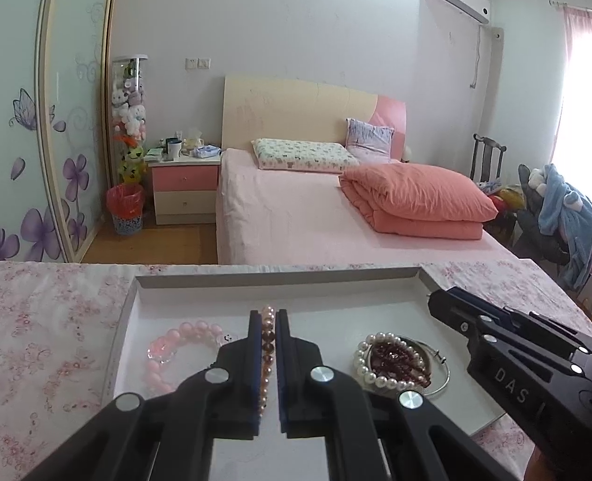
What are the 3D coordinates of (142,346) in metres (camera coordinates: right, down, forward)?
(-0.130, 0.092, 0.209)

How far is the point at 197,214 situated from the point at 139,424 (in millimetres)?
1913

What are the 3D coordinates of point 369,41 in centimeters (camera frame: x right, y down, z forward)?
(62.4, -158.8, 184.8)

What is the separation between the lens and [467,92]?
226.4cm

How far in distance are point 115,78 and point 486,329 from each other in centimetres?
212.5

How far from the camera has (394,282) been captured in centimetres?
32.8

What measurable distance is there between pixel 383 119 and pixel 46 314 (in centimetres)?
240.5

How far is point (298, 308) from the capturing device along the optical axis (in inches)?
11.26

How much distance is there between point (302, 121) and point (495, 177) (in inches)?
75.94

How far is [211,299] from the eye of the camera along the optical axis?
266mm

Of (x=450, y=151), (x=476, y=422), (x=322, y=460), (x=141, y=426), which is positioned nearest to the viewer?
(x=141, y=426)

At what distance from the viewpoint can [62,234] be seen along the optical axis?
3.728 ft

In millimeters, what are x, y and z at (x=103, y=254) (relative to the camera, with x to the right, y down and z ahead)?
(-1148, 79, 1446)

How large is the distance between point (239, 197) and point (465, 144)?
8.445 ft

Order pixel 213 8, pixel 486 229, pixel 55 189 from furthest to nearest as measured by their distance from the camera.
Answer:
pixel 486 229 > pixel 213 8 > pixel 55 189

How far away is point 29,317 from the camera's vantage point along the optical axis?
0.195 m

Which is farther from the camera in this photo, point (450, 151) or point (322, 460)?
point (450, 151)

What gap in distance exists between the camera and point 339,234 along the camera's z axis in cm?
112.6

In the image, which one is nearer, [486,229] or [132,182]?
[132,182]

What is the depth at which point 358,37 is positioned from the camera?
5.955 feet

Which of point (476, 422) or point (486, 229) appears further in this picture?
point (486, 229)

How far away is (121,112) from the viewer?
1.496 meters

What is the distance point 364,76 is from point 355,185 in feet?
3.968
